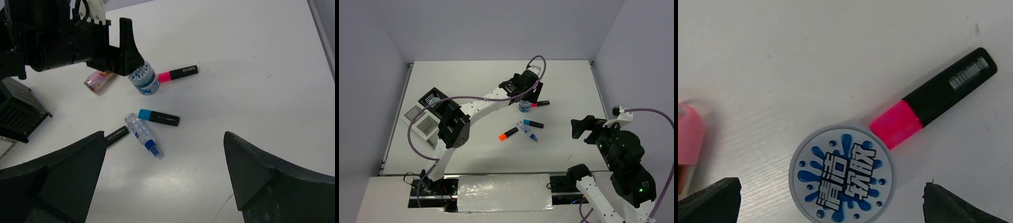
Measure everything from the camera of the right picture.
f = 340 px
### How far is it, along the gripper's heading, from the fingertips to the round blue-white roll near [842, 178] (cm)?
3 cm

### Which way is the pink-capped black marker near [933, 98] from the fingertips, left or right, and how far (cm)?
7 cm to the right

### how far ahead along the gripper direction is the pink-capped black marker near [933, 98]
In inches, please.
4 in

